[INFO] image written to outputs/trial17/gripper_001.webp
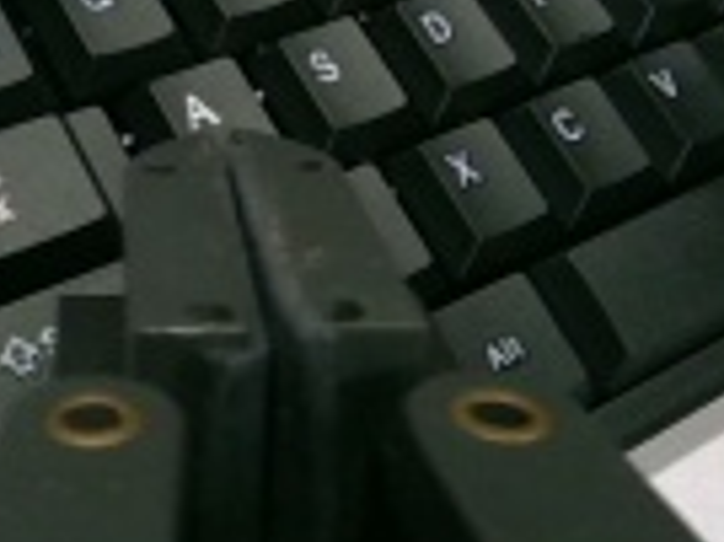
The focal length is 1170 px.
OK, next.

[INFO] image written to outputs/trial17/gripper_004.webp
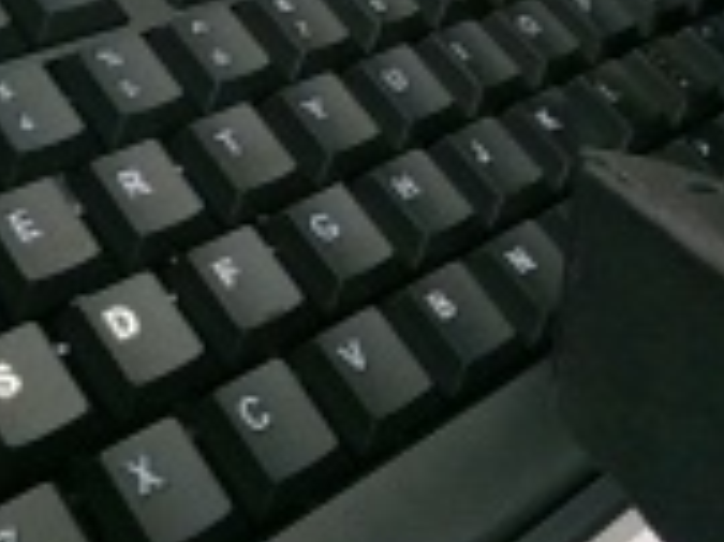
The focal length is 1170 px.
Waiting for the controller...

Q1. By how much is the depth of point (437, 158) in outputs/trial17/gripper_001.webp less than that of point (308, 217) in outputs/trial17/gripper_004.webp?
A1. 1.2 inches

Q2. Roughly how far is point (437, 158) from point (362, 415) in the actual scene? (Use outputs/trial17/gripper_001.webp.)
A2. 3.0 inches

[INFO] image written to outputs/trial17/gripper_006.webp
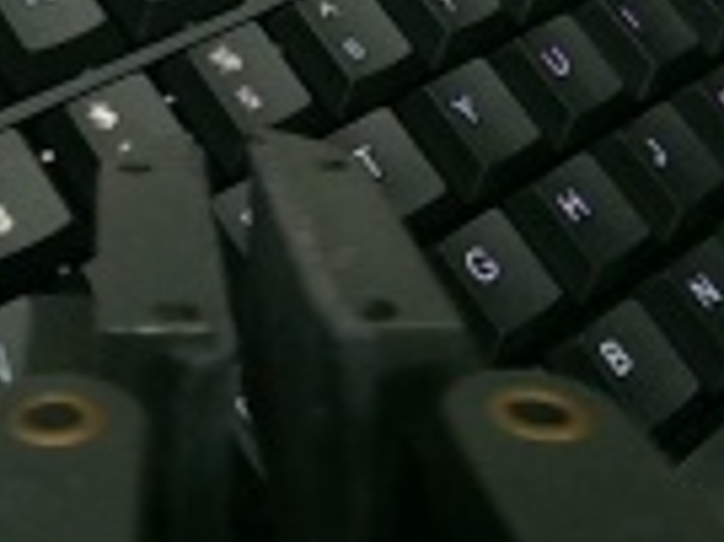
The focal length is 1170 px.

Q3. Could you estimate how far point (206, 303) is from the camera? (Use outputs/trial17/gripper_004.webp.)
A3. 6.4 inches

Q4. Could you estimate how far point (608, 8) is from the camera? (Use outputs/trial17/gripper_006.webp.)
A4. 7.3 inches

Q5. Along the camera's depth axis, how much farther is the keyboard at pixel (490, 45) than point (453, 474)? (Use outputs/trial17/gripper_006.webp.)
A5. 4.2 inches

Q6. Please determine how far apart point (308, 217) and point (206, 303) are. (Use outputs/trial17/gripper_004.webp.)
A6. 0.9 inches

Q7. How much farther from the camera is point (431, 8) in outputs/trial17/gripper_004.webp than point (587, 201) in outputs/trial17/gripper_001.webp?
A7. 2.7 inches

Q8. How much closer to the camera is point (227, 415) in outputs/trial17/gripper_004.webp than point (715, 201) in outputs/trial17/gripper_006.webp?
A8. 1.0 inches

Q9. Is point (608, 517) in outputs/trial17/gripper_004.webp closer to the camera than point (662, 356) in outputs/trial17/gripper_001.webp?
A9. no

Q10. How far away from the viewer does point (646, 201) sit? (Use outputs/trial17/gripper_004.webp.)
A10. 3.7 inches

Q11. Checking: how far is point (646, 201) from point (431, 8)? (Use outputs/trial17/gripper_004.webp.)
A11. 5.4 inches

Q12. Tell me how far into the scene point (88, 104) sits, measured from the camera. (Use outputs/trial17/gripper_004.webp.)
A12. 6.8 inches

